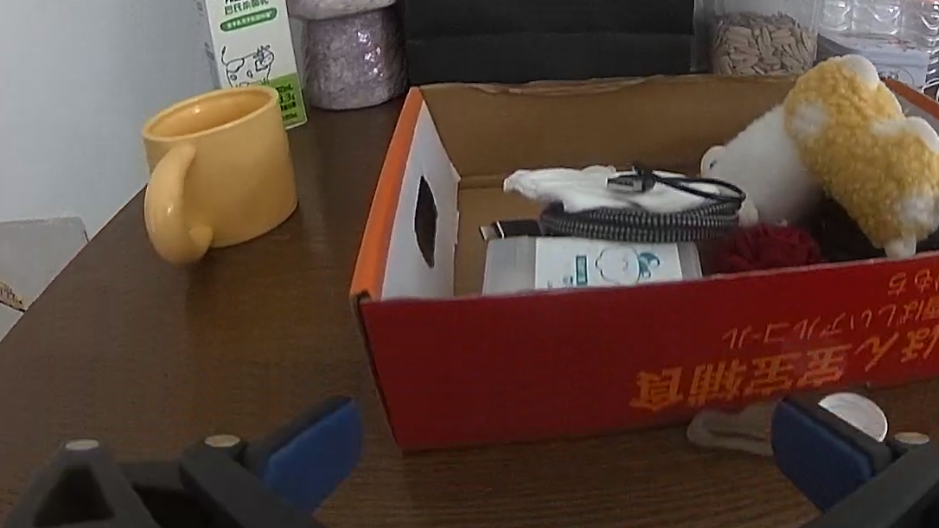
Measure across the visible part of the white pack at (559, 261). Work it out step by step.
Real size ≈ 8.2 cm
Edge pixels: (485, 266), (696, 252)
Size in pixels = √((696 - 485)² + (266 - 252)²) = 211 px
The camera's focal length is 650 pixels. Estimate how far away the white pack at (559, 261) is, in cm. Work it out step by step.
Depth = focal length × real size / size in pixels = 650 × 8.2 / 211 = 25.3 cm
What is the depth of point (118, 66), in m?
0.64
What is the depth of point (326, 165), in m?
0.47
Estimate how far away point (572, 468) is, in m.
0.22
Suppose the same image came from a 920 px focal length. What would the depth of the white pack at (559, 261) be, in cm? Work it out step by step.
Depth = focal length × real size / size in pixels = 920 × 8.2 / 211 = 35.8 cm
